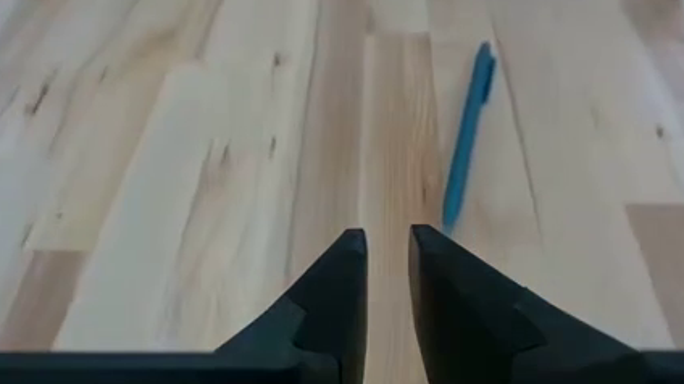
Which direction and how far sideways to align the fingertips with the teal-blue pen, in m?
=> right by 0.077
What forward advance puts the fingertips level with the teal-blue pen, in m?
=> 0.217
